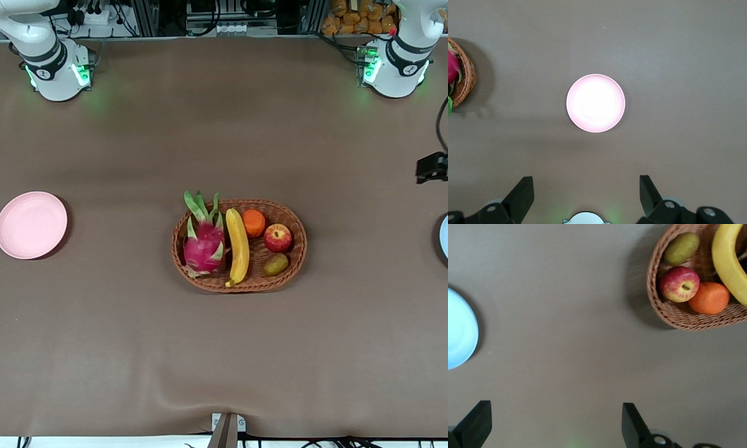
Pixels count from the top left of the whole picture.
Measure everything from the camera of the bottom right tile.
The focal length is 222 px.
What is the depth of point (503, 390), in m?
0.56
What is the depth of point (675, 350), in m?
0.56
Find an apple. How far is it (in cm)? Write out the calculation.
Position in the image: (679, 283)
Edge pixels: (666, 271), (692, 297)
Size in pixels = √((692 − 666)² + (297 − 271)²) = 37 px
True size ≈ 7.3 cm
Depth = focal length × true size / size in pixels = 222 × 7.3 / 37 = 43.8 cm
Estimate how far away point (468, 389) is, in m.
0.56
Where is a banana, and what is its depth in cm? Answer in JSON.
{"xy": [729, 255], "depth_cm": 42.3}
